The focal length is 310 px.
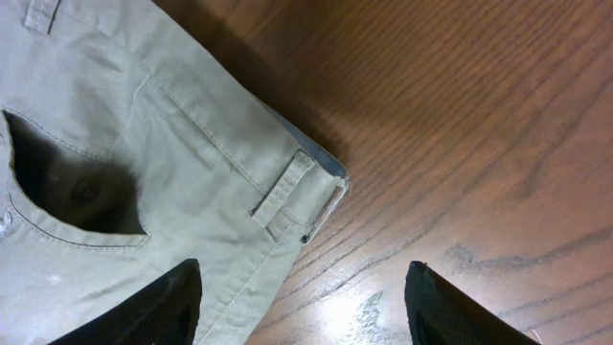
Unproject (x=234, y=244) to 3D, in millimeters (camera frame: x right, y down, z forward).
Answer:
(-47, 50, 212)

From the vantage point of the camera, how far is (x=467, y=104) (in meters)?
0.178

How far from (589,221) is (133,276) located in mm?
296

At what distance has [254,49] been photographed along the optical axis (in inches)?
7.81

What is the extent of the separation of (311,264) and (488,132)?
0.440ft

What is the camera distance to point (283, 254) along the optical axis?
0.206 metres

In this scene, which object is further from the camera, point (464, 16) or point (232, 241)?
point (232, 241)

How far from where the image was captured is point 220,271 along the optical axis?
21.6 centimetres

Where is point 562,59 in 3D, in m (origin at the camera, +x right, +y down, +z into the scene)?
(0.140, -0.060, 0.167)

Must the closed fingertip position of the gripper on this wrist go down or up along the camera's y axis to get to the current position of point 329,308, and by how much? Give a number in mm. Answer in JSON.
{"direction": "down", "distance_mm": 56}

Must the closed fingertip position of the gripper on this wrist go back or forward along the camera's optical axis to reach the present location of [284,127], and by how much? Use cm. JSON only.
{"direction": "forward", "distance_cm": 9.5}

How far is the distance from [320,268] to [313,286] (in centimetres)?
1.3

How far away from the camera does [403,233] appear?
0.192m

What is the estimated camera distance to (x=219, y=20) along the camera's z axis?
7.90 inches

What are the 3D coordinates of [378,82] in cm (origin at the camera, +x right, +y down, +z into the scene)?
(4.5, -5.3, 18.6)

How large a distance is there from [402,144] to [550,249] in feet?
0.338

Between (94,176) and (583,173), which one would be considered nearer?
(583,173)

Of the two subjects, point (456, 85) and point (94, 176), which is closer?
point (456, 85)

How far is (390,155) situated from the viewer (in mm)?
189

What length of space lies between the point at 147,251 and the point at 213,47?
0.151 metres

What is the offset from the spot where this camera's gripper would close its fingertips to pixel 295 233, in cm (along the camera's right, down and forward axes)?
(-0.5, 0.6, 10.8)

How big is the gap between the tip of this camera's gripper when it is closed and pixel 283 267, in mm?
118

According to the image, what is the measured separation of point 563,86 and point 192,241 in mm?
244

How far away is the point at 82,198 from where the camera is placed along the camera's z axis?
0.764ft

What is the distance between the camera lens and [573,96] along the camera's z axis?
0.550 ft
